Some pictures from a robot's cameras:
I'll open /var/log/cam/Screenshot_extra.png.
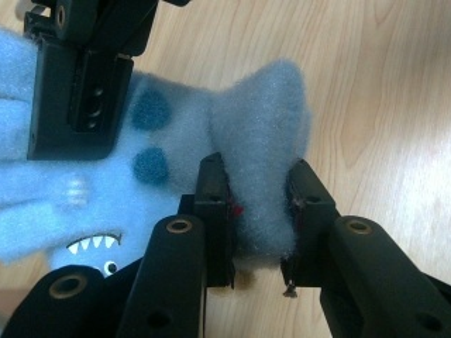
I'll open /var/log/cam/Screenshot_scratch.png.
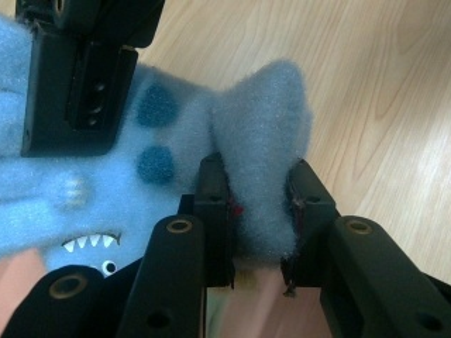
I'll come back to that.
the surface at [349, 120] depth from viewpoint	22.9 centimeters
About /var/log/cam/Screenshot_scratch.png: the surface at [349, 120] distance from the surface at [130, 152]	18.0 centimeters
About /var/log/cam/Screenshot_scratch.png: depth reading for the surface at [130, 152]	10.5 centimeters
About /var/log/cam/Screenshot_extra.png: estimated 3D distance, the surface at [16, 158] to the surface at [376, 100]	23.3 centimeters
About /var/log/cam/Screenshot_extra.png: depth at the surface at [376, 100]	23.3 centimeters
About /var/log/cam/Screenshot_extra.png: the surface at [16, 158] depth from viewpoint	11.1 centimeters
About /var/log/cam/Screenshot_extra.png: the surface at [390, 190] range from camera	21.1 centimeters
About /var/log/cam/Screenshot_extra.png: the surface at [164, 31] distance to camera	30.6 centimeters
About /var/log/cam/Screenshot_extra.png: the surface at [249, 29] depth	28.2 centimeters
